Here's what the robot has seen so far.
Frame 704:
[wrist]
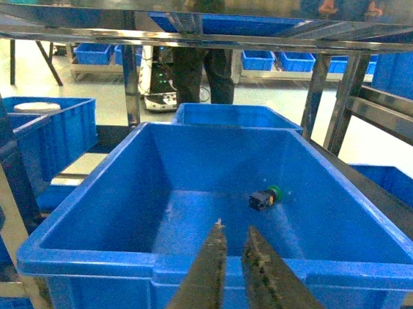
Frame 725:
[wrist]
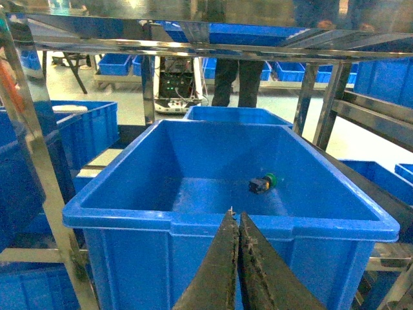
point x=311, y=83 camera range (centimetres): 103.6
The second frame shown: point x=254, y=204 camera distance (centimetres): 63.6
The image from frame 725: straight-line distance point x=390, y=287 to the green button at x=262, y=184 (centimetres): 34.9
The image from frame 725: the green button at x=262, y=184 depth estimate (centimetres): 67.4
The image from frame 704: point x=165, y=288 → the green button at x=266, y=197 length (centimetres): 44.5
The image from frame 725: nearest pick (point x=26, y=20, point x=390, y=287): point x=26, y=20
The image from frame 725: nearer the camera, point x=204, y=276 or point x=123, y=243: point x=204, y=276
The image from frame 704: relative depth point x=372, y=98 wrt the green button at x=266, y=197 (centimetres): 31.8
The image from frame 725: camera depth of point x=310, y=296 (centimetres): 6.3
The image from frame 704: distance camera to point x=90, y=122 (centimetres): 103.3
